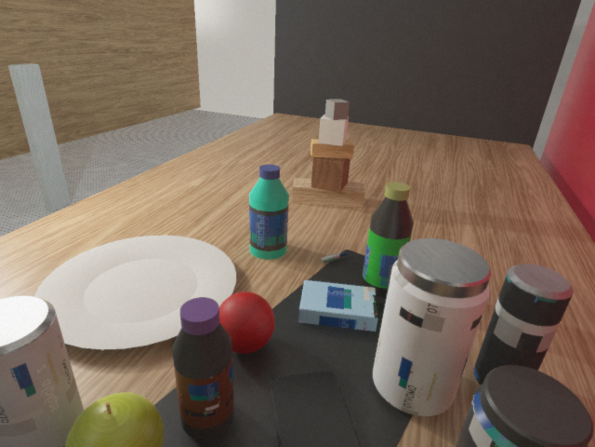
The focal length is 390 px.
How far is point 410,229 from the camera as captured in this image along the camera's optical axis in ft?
1.636

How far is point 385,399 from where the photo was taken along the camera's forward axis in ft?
1.252

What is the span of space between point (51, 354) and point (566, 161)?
125.8cm

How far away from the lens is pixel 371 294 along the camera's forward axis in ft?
1.653

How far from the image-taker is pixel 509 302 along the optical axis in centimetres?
35.9

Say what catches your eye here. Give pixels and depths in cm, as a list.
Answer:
- jar (429, 324): 32.1 cm
- bottle (387, 237): 49.6 cm
- cube (337, 109): 71.6 cm
- block (326, 196): 79.2 cm

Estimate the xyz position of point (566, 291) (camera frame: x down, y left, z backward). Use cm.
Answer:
(5.9, -23.1, -33.7)

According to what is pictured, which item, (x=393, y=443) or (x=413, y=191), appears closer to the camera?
(x=393, y=443)

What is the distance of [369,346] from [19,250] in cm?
53.1

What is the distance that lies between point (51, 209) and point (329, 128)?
7.595 feet

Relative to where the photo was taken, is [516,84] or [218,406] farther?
[516,84]

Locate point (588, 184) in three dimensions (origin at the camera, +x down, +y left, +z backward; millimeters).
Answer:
(-90, -678, -914)

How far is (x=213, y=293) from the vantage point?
50.6 cm

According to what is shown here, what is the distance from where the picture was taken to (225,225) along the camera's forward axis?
69.9 cm

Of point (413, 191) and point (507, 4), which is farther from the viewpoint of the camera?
point (507, 4)

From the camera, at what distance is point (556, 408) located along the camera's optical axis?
0.270m

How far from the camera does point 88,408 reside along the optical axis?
29.9 centimetres

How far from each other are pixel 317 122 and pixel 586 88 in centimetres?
81.7
